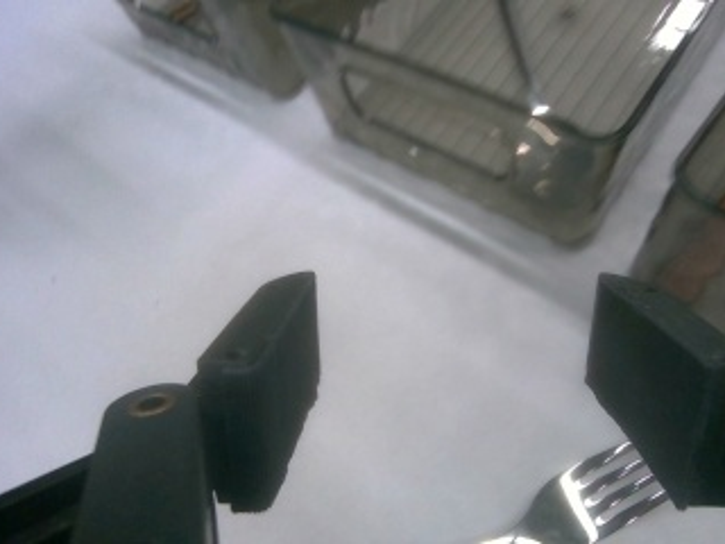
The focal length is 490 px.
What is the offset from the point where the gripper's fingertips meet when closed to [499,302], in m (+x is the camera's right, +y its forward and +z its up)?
(0.040, 0.098, -0.007)

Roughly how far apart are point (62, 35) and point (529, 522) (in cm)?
43.0

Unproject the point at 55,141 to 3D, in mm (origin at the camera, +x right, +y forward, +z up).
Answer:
(-192, 328, 82)

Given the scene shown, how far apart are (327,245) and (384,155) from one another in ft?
0.180

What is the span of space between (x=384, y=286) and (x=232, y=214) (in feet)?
0.314

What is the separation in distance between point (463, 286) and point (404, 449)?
7.3cm

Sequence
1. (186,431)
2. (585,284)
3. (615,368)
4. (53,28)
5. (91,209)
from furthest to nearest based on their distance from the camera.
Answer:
(53,28)
(91,209)
(585,284)
(615,368)
(186,431)

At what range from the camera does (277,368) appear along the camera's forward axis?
3.01 inches

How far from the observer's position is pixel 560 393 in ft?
0.614

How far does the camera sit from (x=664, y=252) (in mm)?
158

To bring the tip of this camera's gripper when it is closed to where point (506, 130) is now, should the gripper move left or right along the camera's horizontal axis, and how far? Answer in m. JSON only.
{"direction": "right", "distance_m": 0.030}

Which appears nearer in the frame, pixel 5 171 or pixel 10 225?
pixel 10 225

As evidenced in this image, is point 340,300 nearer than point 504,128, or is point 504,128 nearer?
point 504,128

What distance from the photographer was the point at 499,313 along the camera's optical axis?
8.14 inches

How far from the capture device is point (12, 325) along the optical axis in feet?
0.898

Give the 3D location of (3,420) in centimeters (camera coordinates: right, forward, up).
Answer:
(-17.0, 25.0, -7.1)

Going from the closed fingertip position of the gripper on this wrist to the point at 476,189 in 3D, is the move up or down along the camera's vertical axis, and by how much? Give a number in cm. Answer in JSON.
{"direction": "up", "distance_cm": 4.3}

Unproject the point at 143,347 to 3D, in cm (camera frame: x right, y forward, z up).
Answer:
(-10.4, 24.7, -3.6)

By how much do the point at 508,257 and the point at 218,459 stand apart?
0.171 m

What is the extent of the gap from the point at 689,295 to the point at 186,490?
175 millimetres

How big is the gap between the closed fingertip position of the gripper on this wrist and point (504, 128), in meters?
0.084

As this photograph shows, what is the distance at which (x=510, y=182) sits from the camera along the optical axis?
193mm

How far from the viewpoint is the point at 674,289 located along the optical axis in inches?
6.61

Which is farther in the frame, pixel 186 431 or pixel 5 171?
pixel 5 171

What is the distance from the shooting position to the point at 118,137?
12.41 inches

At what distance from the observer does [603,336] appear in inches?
3.53

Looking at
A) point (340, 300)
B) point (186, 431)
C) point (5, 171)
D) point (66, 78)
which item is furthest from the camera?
point (66, 78)
